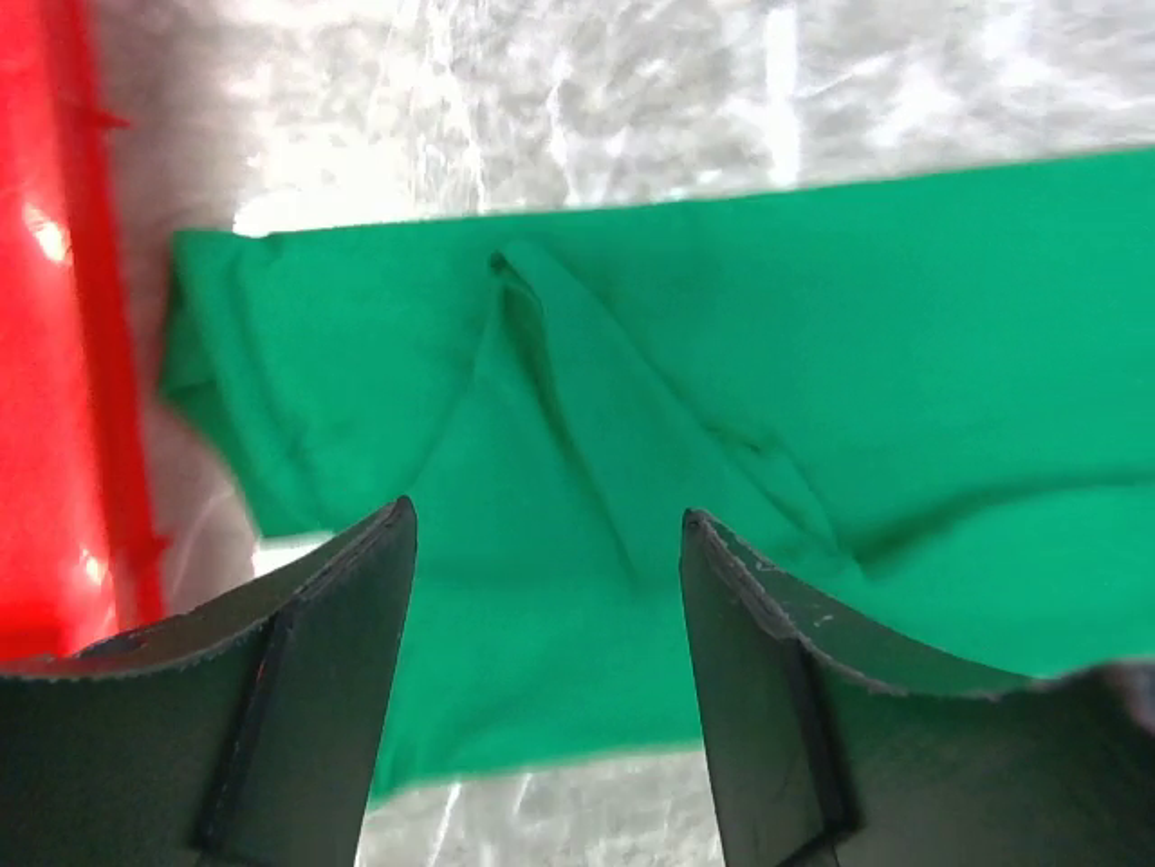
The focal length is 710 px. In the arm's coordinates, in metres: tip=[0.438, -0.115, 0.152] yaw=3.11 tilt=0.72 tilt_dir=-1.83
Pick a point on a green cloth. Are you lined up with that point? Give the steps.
Green cloth: at (896, 378)
Spot straight below the gripper: (497, 422)
Error right in the image ≈ 0.170 m
Error up in the image ≈ 0.015 m
Image right, in the arm's axes = (cos(yaw), sin(yaw)) = (cos(3.11), sin(3.11)) = (-1.000, 0.032)
Image up, in the arm's axes = (-sin(yaw), cos(yaw)) = (-0.032, -1.000)
Move = error right × image right + error up × image up = 0.170 × (-1.000, 0.032) + 0.015 × (-0.032, -1.000) = (-0.170, -0.010) m
New position = tip + move = (0.438, -0.115) + (-0.170, -0.010) = (0.268, -0.125) m
Length of the move = √((-0.170)² + (-0.010)²) = 0.170 m
Lined up (within 0.02 m)? 0.170 ≥ 0.02, so no
